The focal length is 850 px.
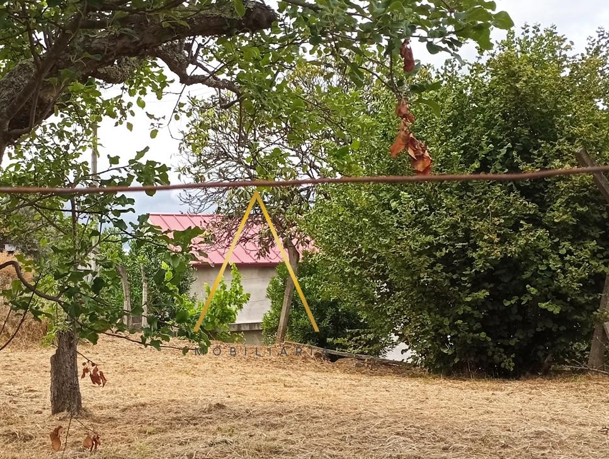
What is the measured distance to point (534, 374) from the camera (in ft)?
34.7

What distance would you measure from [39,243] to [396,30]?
7.64 feet

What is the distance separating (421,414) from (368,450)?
1.57 meters

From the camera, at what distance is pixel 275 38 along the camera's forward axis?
154 inches

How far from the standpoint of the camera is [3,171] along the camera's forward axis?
508cm

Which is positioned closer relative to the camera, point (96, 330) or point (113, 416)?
point (96, 330)

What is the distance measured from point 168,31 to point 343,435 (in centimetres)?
312

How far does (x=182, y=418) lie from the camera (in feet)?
20.4

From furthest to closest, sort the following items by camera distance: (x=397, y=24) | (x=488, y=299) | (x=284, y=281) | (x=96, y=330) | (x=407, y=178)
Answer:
(x=284, y=281) → (x=488, y=299) → (x=96, y=330) → (x=397, y=24) → (x=407, y=178)

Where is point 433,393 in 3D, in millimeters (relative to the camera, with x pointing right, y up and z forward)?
(1250, -1599, 8269)

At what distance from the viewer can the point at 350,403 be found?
7.28 metres

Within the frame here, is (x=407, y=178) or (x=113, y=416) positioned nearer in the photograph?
(x=407, y=178)

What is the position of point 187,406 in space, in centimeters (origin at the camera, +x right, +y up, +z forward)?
(-94, -142, 673)

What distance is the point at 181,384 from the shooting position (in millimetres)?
8412

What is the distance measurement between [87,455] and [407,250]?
6.12m

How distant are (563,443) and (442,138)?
594 cm

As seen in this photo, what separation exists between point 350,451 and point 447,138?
655 centimetres

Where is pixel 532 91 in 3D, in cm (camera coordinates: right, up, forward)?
(276, 167, 1063)

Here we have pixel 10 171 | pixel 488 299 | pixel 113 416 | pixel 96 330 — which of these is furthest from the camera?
pixel 488 299

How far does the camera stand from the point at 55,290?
388 cm

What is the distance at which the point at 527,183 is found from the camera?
10.7 metres

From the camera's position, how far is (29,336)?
12.4 metres

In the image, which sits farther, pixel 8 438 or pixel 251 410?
pixel 251 410
